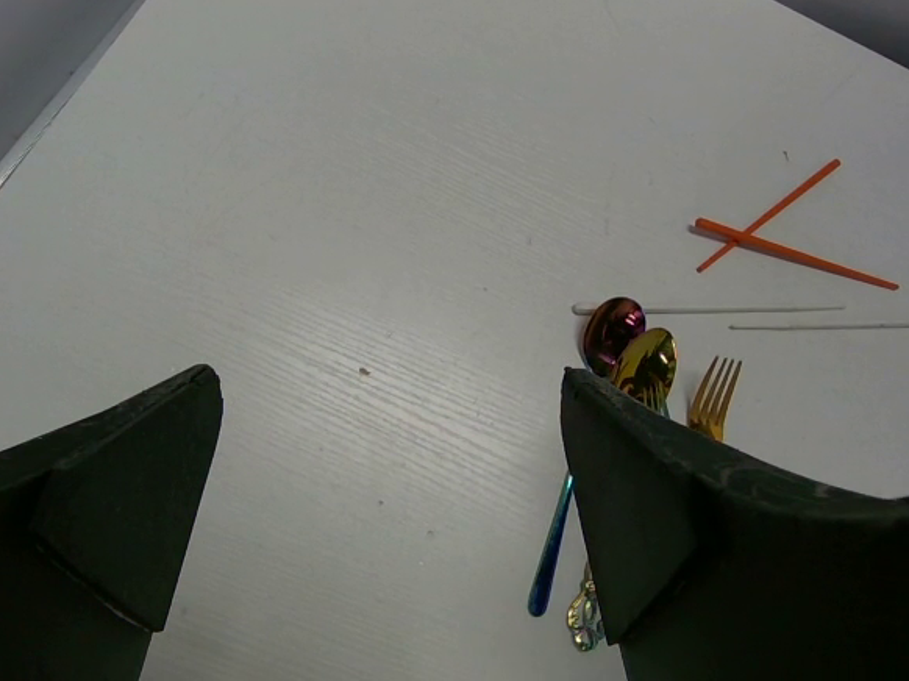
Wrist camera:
(1) What's the spacing between the jaw tips and the iridescent spoon at (x=617, y=320)?
(1) 15 centimetres (2) 29 centimetres
Solution: 2
